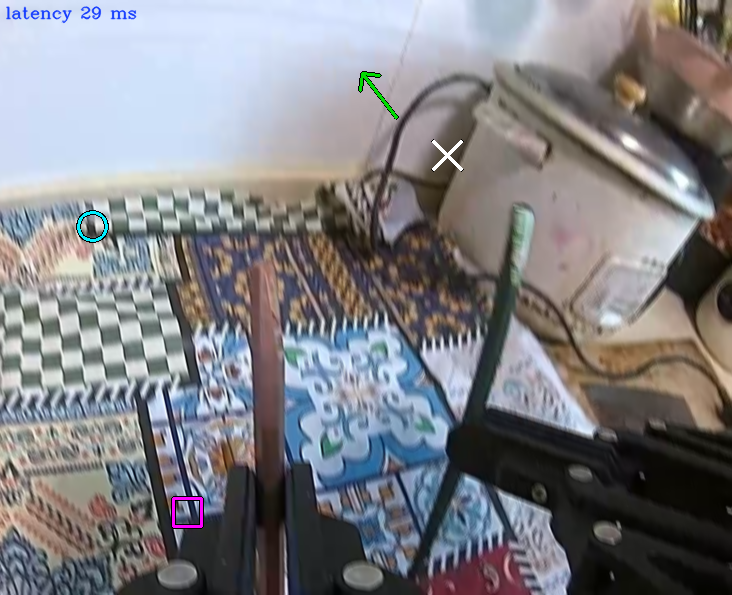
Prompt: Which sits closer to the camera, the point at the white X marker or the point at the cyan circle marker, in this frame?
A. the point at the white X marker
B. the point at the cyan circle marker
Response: B.

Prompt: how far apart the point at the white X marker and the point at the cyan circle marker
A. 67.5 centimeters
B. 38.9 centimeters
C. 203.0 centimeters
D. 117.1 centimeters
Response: B.

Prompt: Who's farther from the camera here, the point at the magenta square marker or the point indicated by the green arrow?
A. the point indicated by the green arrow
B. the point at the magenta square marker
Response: A.

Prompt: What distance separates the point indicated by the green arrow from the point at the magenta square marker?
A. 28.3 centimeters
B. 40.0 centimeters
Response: B.

